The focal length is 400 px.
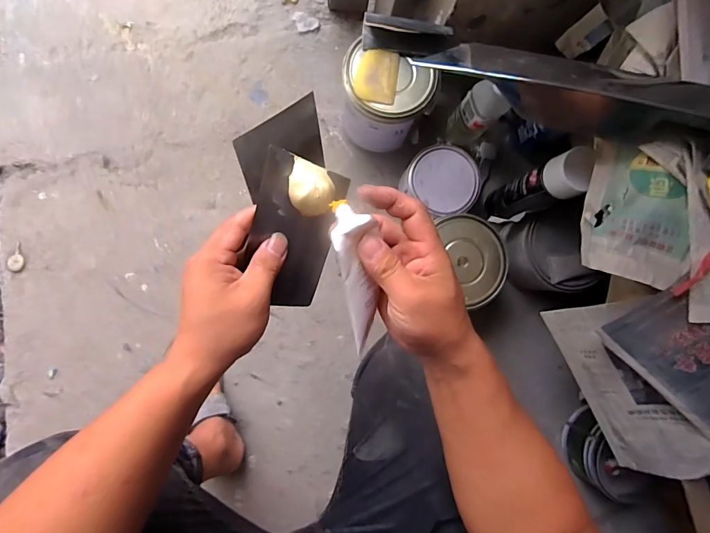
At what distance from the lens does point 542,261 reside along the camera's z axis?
706 millimetres

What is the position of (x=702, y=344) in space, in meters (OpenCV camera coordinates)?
(0.418, 0.094, 0.484)

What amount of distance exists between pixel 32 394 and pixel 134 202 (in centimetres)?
41.2

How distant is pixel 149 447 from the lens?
28.9cm

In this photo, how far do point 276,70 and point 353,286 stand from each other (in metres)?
0.702

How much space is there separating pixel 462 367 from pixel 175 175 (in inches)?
28.64

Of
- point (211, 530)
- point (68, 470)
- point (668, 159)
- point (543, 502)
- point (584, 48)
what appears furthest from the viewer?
point (584, 48)

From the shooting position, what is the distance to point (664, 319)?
1.602ft

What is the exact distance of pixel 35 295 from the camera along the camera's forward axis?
0.790m

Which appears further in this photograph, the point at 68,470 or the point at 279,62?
the point at 279,62

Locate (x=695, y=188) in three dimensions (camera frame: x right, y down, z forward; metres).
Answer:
(0.384, -0.088, 0.454)

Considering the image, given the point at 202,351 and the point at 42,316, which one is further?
the point at 42,316

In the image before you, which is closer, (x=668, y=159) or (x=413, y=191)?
(x=668, y=159)

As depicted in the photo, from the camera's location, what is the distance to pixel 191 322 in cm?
29.5

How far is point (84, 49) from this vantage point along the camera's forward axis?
827 millimetres

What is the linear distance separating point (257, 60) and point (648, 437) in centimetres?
96.0

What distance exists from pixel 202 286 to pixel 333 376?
54.6cm

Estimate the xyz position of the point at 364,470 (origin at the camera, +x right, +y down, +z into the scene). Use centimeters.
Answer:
(1.2, 25.3, 50.1)

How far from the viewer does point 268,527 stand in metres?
0.772

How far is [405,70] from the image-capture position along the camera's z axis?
67.7 centimetres

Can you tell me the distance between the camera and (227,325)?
0.954 ft

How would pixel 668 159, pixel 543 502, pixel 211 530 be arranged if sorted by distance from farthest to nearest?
pixel 668 159, pixel 211 530, pixel 543 502

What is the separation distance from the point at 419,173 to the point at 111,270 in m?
0.630
